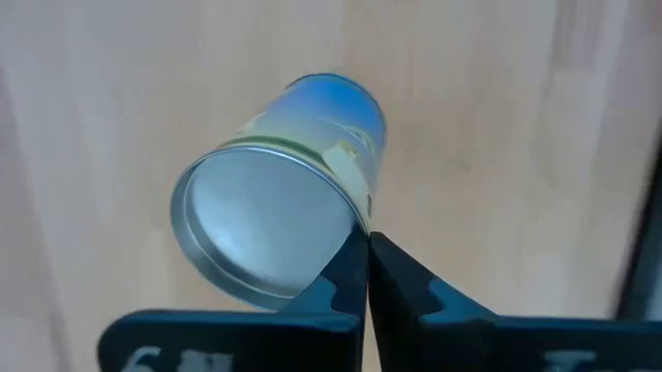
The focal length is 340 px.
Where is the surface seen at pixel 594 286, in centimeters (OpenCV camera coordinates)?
(22.4, 8.4, 28.4)

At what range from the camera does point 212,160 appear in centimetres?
11.2

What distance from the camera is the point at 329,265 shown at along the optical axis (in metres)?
0.080

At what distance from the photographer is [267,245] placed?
0.123 metres

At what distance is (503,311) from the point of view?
0.289m

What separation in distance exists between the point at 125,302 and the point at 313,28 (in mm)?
265

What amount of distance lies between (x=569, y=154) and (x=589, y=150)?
0.015 metres

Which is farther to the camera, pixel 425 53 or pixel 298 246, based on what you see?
pixel 425 53

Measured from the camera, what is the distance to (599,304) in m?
0.290

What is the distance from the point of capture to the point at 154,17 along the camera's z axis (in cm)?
22.1

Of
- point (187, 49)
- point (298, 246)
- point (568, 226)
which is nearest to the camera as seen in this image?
point (298, 246)

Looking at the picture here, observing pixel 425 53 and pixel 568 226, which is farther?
pixel 568 226

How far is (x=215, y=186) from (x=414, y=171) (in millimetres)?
171

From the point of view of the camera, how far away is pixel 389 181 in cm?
25.5

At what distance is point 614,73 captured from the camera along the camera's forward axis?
237 millimetres

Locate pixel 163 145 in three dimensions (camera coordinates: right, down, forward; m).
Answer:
(-0.124, -0.032, 0.244)

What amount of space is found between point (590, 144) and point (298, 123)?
243 mm
